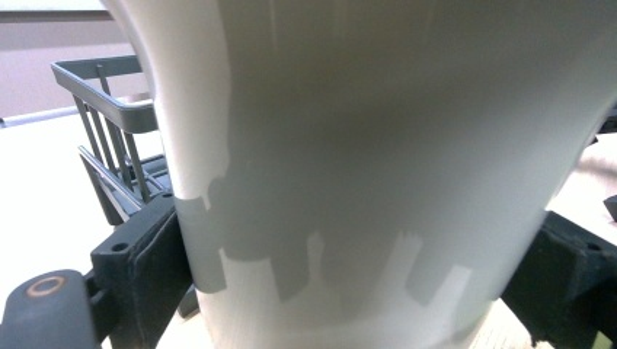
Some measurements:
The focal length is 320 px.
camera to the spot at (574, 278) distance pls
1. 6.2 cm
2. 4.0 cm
1
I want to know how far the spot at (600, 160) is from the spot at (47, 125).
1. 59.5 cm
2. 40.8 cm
1
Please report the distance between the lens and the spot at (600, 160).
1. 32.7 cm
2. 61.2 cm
1
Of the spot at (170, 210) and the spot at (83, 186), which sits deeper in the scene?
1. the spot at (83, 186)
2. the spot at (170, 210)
1
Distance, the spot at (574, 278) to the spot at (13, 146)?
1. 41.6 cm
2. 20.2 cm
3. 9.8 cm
1
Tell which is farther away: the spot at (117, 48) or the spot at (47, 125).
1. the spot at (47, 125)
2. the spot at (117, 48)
2
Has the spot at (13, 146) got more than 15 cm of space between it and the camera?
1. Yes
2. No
1
